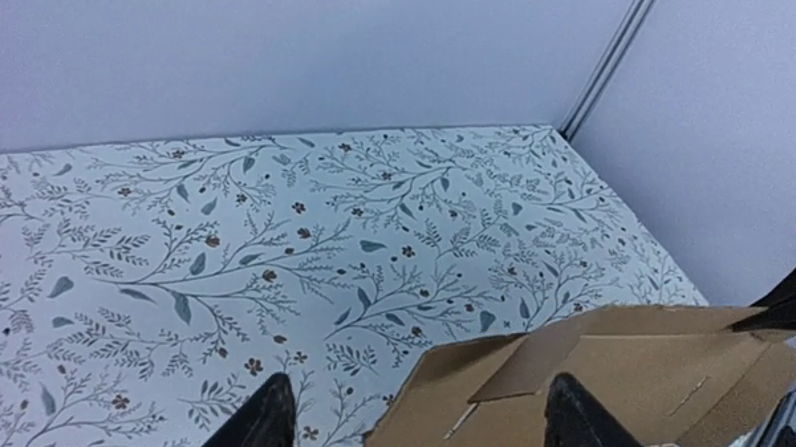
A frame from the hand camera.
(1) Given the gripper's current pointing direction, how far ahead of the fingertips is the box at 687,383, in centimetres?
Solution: 14.1 cm
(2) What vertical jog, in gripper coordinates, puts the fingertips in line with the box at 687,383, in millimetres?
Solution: down 211 mm
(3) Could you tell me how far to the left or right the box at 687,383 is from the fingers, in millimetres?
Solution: right 226 mm
